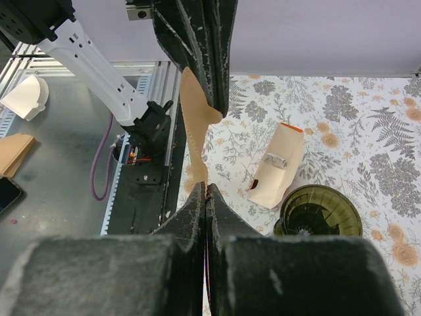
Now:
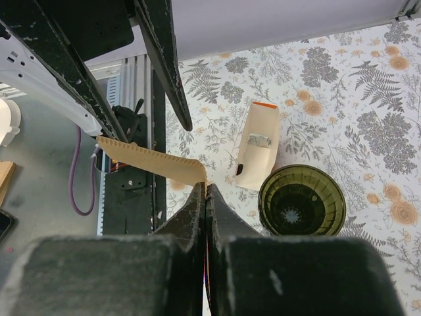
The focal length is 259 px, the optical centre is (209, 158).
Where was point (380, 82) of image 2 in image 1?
[396, 128]
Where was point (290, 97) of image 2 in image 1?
[310, 126]
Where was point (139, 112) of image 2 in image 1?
[166, 113]
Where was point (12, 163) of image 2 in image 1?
[32, 138]
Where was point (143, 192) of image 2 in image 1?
[156, 189]
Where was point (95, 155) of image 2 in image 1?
[114, 145]
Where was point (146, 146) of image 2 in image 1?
[166, 146]
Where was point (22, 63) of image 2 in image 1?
[80, 45]
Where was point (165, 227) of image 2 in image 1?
on the gripper
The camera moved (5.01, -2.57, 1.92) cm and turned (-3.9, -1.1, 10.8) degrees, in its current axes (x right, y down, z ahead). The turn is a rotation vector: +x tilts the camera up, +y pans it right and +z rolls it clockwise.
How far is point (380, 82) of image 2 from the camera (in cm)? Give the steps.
Match in image 1: (396, 128)
Lens distortion: small
Without the rotation = (396, 128) rotated by (3.9, 1.1, -10.8) degrees = (396, 73)
Shift in x = 396 - 380 = 16 px
Pixels from centre = 396 - 209 = 187 px
Depth = (focal length · move right - pixels from centre · move ahead) / shift = (259 · 5.01 - 187 · 1.92) / 16 = (1297.59 - 359.04) / 16 = 938.55 / 16 = 58.7 cm
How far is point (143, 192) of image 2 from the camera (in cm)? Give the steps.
Match in image 1: (156, 189)
Lens distortion: small
Without the rotation = (156, 189) rotated by (3.9, 1.1, -10.8) degrees = (167, 180)
Shift in x = 167 - 143 = 24 px
Pixels from centre = 167 - 209 = -42 px
Depth = (focal length · move right - pixels from centre · move ahead) / shift = (259 · 5.01 - (-42) · 1.92) / 24 = (1297.59 - (-80.64)) / 24 = 1378.23 / 24 = 57.4 cm
